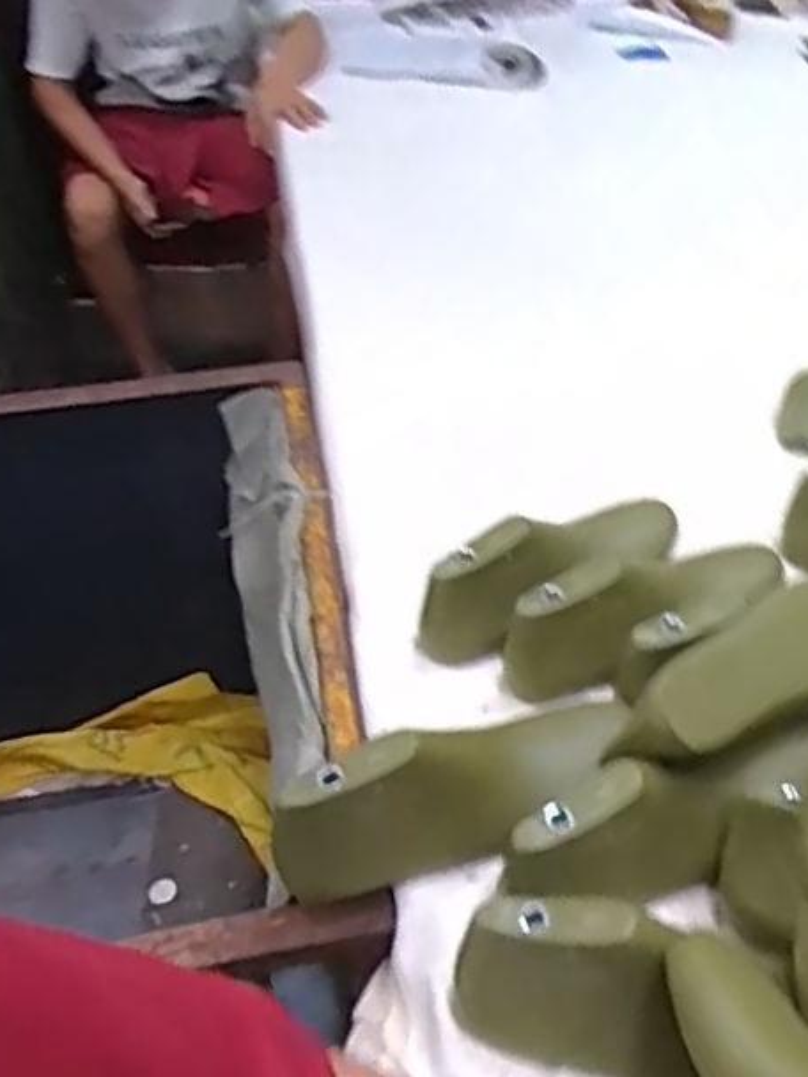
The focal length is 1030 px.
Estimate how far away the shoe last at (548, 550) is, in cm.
80.9
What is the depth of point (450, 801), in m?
0.598
